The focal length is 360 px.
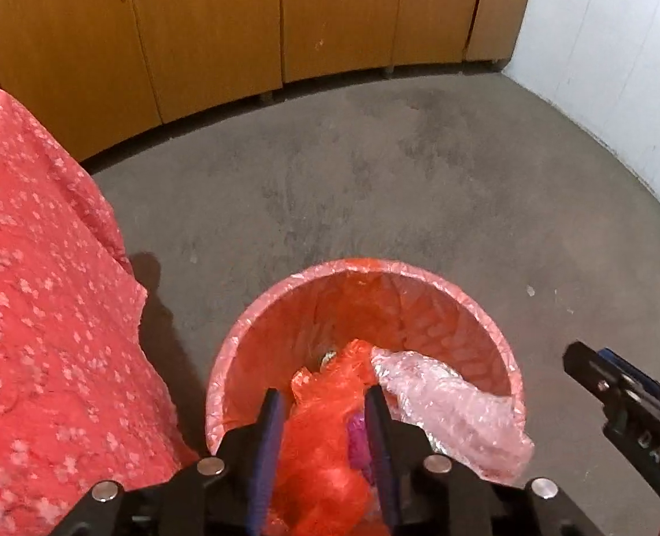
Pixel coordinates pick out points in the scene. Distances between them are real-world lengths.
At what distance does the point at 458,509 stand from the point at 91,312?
32.3 cm

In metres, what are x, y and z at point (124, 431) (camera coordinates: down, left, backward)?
(0.110, 0.144, -0.198)

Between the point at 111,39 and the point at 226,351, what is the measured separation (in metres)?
0.843

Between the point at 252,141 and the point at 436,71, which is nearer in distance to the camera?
the point at 252,141

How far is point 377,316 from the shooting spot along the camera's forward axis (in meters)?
0.385

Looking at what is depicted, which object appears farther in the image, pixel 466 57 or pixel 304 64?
pixel 466 57

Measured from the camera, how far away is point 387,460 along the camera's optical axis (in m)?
0.079

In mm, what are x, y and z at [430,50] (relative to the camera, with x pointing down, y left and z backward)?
(-849, -383, -1149)

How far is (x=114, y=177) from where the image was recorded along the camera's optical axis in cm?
84.9

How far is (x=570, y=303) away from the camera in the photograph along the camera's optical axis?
66.2 centimetres

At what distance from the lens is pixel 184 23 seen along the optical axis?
0.693m

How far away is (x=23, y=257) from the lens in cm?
17.3

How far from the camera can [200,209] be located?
77.2 cm

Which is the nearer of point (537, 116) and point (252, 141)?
point (252, 141)

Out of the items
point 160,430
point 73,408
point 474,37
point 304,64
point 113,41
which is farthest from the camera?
point 474,37

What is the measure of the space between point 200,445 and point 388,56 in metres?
1.274

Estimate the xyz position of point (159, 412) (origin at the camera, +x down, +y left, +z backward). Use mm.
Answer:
(143, 174, -309)

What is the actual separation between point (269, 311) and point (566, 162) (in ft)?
3.883

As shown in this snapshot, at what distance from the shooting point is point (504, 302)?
0.655 m

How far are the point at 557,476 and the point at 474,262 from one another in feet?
1.519

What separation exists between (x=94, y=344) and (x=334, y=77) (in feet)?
4.025

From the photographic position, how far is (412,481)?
0.069 metres

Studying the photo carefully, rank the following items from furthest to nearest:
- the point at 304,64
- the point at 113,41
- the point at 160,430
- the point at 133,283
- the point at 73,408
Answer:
the point at 304,64
the point at 113,41
the point at 133,283
the point at 160,430
the point at 73,408
